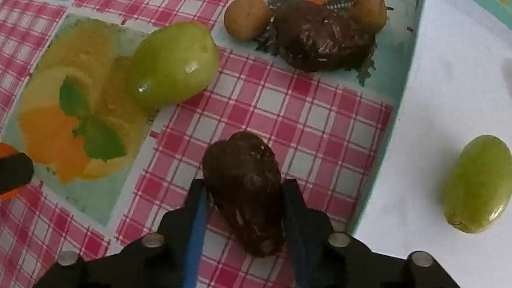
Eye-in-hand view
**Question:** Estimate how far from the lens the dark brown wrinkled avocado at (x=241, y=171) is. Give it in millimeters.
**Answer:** 106 mm, roughly.

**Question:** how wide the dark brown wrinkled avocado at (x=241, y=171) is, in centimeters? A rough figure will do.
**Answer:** About 3 cm across.

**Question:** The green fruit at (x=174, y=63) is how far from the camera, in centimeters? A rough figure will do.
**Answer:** Estimated at 12 cm.

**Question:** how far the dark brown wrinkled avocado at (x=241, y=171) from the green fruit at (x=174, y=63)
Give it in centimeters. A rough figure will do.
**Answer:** roughly 6 cm

